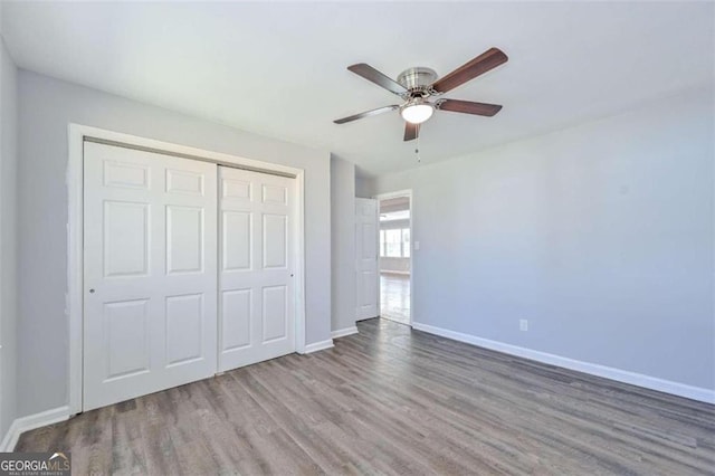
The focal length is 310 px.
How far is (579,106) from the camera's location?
2.66 m

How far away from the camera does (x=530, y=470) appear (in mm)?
1706

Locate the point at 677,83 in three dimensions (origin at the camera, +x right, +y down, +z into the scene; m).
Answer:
(2.43, -1.17, 2.33)

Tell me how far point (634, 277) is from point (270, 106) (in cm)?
357

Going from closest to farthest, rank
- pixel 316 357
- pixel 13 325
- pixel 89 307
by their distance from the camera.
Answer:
pixel 13 325 → pixel 89 307 → pixel 316 357

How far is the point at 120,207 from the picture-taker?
2.49 m

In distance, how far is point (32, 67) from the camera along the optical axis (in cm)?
207

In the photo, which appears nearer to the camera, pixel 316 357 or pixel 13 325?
pixel 13 325

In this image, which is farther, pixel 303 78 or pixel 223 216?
pixel 223 216

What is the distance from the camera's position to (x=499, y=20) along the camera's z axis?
5.41 feet

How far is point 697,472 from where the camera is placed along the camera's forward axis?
170cm

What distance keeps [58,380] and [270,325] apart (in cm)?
171

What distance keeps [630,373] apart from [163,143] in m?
4.62

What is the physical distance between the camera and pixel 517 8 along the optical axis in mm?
1569

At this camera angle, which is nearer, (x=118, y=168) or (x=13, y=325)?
(x=13, y=325)

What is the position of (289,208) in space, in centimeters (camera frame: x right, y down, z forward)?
(-79, -35, 360)

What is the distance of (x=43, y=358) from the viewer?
2.13 m

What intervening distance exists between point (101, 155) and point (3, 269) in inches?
40.6

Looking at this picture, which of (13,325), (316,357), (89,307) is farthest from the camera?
(316,357)

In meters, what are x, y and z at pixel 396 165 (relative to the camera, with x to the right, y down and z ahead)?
(0.58, -1.09, 4.62)

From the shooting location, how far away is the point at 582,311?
3.07 m

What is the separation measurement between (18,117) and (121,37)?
3.40 ft

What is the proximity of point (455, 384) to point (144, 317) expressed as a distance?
277 centimetres
